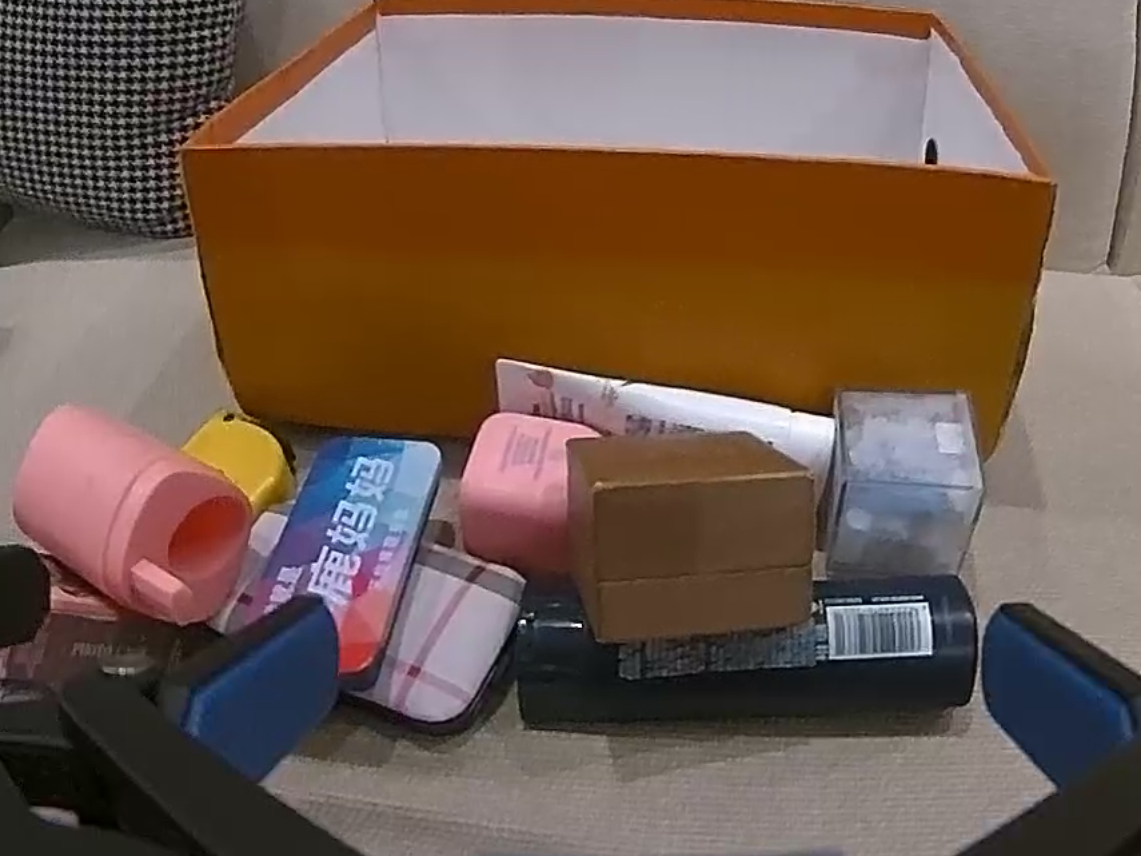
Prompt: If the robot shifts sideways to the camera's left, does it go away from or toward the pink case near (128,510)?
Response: Toward

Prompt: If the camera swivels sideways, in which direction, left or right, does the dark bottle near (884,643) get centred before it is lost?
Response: Right

